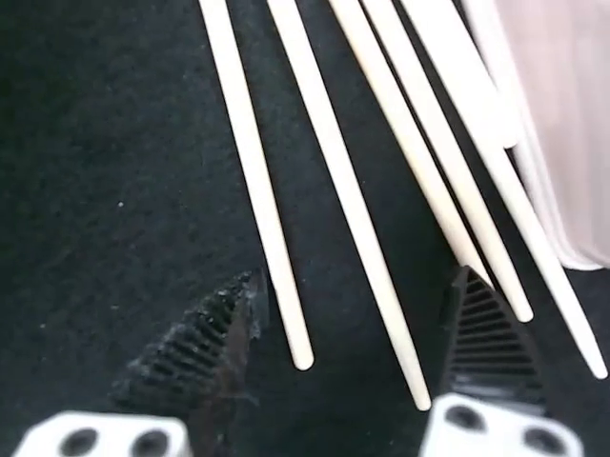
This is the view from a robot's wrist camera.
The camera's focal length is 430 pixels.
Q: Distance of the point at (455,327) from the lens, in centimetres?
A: Roughly 9.4 cm.
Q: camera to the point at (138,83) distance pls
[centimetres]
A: Roughly 10.4 cm.
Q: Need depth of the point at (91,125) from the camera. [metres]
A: Roughly 0.104 m.
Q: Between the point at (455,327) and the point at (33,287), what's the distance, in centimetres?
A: Roughly 10.3 cm.
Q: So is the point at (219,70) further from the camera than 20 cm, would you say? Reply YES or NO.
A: NO.
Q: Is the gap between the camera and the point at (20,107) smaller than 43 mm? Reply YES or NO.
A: NO.
